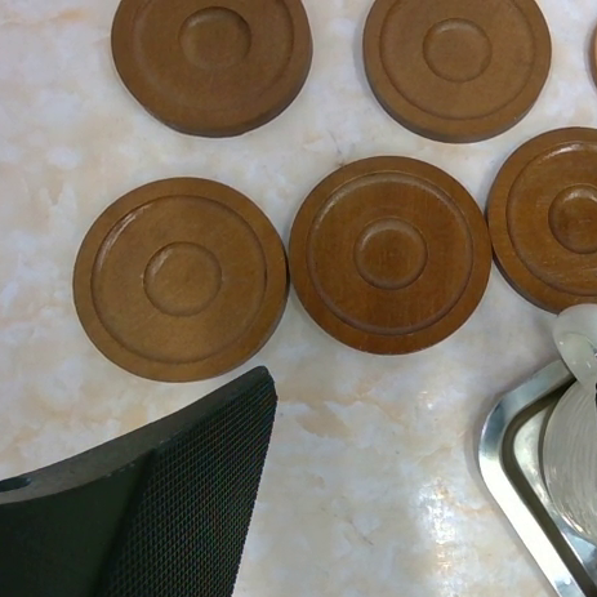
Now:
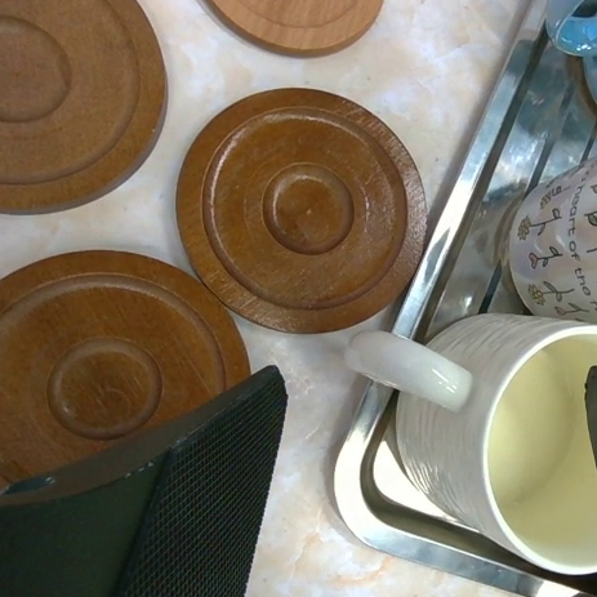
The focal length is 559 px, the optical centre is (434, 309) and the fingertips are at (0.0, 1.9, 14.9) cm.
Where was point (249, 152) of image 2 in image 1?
[564, 161]
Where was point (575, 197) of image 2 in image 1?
out of view
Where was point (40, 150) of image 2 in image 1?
[444, 98]
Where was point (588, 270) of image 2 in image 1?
out of view
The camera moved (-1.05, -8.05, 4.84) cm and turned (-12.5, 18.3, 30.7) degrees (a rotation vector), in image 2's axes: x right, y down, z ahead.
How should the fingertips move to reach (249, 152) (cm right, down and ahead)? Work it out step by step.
In image 1: (564, 161)
Lens distortion: small
Corrected for the turn = (564, 161) rotated by (12.5, -18.3, -30.7) degrees = (257, 22)
Shift in y = 22 − 152 = -130 px
Pixels from centre = 22 − 309 = -287 px
Depth = (focal length × move down − pixels from centre × move ahead) / shift = (559 × (-8.05) − (-287) × 4.84) / (-130) = (-4499.95 − (-1389.08)) / (-130) = -3110.87 / (-130) = 23.9 cm
Right of the camera = (x − centre x) × depth / focal length = (249 − 434) × 23.9 / 559 = -7.9 cm
Down from the camera = (y − centre y) × depth / focal length = (152 − 309) × 23.9 / 559 = -6.7 cm
Offset = (right, down, depth) − fingertips = (-7.9, -6.7, 23.9) − (0.0, 1.9, 14.9) = (-7.9, -8.6, 9.0) cm
Between the fingers? no
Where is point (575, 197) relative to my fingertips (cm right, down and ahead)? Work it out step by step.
In image 1: out of view, so can't triangulate
Depth by eye ≈ 22.9 cm
Right of the camera = (x − centre x) × depth / focal length = (575 − 434) × 22.9 / 559 = 5.8 cm
Down from the camera = (y − centre y) × depth / focal length = (197 − 309) × 22.9 / 559 = -4.6 cm
Offset = (right, down, depth) − fingertips = (5.8, -4.6, 22.9) − (0.0, 1.9, 14.9) = (5.8, -6.5, 8.0) cm
Between the fingers? no
